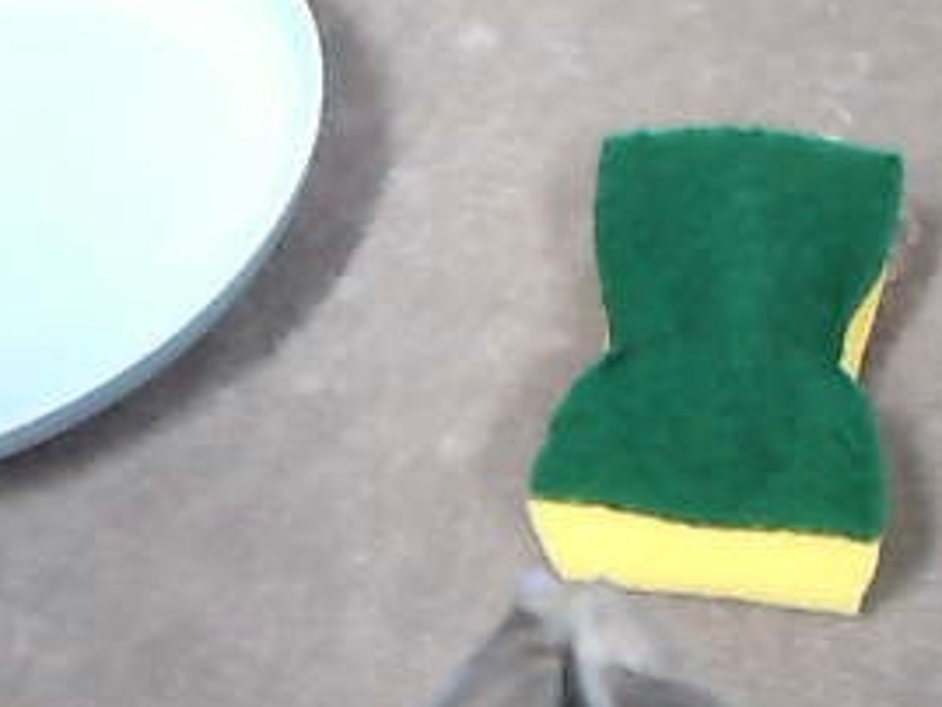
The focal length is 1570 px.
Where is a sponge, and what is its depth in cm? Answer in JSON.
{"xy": [709, 463], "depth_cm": 29.5}
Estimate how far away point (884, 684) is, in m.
0.302
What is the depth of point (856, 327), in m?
0.328
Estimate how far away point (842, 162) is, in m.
0.335
